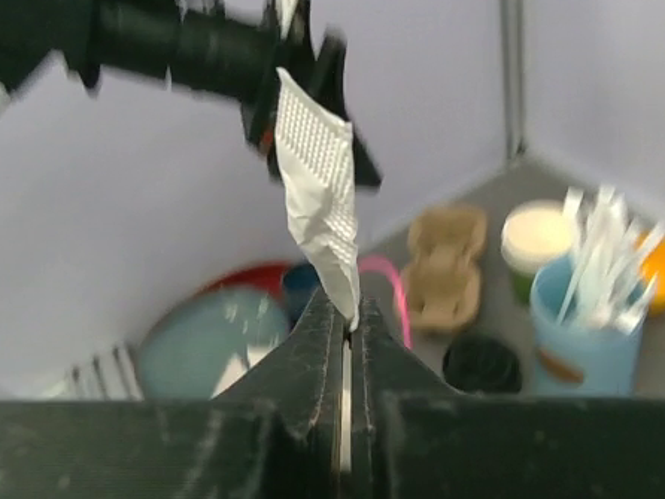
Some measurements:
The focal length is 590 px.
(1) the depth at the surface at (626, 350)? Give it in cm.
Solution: 54.1
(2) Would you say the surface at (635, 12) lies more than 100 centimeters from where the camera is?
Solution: nope
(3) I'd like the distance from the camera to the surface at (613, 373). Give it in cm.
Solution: 55.5
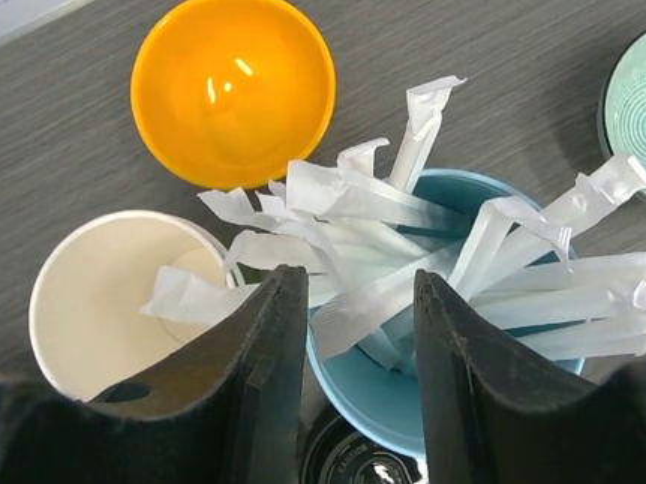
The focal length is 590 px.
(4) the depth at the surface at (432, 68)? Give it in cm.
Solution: 36.6
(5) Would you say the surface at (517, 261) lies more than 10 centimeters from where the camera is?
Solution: yep
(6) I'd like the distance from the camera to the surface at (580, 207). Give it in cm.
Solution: 17.6
